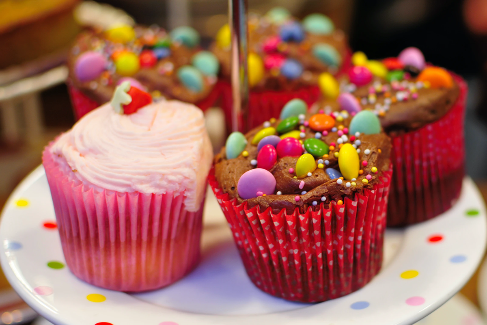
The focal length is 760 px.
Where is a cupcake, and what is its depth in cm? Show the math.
Location: (131, 191)
Opposite edges: (119, 290), (141, 92)
Apparent size = √((141 - 119)² + (290 - 92)²) = 199 px
Physical size ≈ 7.8 cm
Distance = focal length · physical size / apparent size = 760 · 7.8 / 199 = 29.8 cm
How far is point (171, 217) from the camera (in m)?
0.29
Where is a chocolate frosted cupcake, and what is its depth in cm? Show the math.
Location: (307, 202)
Opposite edges: (298, 99), (311, 301)
Apparent size = √((311 - 298)² + (301 - 99)²) = 202 px
Physical size ≈ 7.6 cm
Distance = focal length · physical size / apparent size = 760 · 7.6 / 202 = 28.6 cm
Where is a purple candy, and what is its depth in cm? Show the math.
Location: (256, 183)
Opposite edges: (236, 188), (275, 178)
Apparent size = √((275 - 236)² + (188 - 178)²) = 40 px
Physical size ≈ 1.5 cm
Distance = focal length · physical size / apparent size = 760 · 1.5 / 40 = 28.5 cm
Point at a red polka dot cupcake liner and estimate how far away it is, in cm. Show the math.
Location: (310, 244)
Opposite edges: (237, 247), (383, 241)
Apparent size = √((383 - 237)² + (247 - 241)²) = 146 px
Physical size ≈ 5.6 cm
Distance = focal length · physical size / apparent size = 760 · 5.6 / 146 = 29.2 cm
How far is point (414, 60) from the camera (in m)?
0.35
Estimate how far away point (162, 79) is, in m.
0.38
